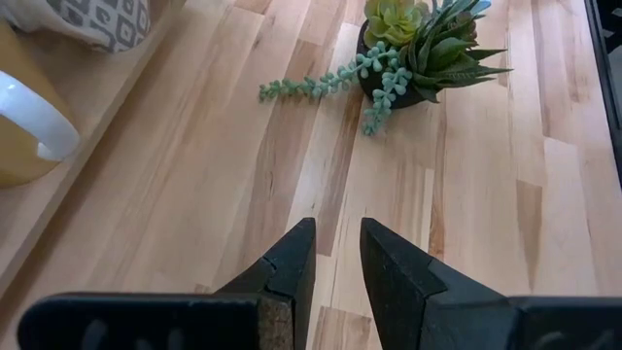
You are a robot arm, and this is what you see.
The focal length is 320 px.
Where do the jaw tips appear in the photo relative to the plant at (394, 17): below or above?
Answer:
The jaw tips appear below the plant at (394, 17) in the photo.
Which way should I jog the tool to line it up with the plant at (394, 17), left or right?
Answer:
To center on the plant at (394, 17), the arm must translate right.
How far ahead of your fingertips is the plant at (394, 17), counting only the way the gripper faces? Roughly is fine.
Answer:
The forward distance from the fingertips along the approach axis to the plant at (394, 17) is 225mm.
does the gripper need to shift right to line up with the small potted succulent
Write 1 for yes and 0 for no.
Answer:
1
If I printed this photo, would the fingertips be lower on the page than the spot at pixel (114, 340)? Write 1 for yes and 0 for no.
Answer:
0.
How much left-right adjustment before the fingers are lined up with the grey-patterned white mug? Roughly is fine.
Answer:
The lateral move that lines the hand up with the grey-patterned white mug is 161mm left.
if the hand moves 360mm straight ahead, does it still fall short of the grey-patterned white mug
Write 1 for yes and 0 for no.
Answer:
0
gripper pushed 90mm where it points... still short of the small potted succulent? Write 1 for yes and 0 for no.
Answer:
1
